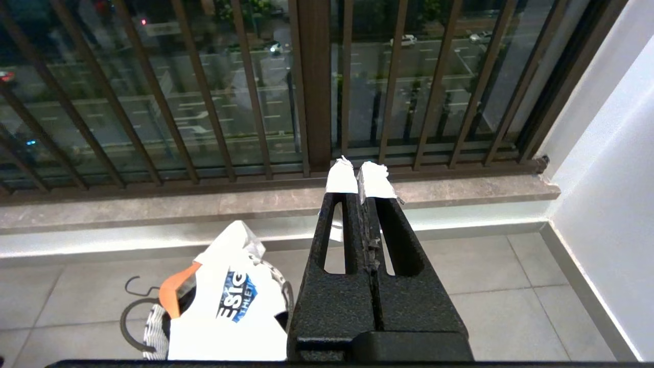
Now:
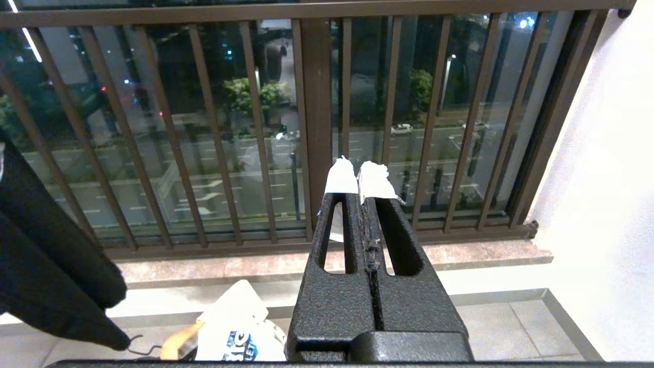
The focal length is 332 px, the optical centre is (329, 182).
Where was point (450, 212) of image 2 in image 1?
[458, 145]
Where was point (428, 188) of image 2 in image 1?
[437, 117]
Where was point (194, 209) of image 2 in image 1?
[180, 144]
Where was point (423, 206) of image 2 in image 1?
[429, 138]
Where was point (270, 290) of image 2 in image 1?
[267, 226]
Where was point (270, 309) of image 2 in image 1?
[266, 244]
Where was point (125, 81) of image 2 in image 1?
out of view
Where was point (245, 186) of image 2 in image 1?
[236, 115]
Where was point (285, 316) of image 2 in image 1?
[284, 250]
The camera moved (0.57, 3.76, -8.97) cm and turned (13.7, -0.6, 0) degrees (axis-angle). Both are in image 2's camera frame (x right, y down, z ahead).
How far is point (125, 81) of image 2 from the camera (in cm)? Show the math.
Match in image 1: out of view, so can't triangulate
Depth by eye: about 88.3 cm
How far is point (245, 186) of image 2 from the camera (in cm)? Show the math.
Match in image 1: (236, 115)
Lens distortion: small
Corrected for the turn = (236, 115) rotated by (-13.7, 0.6, 0) degrees = (241, 195)
Parallax in y = 195 - 186 = 9 px, too small to triangulate
Depth by eye: about 111.3 cm
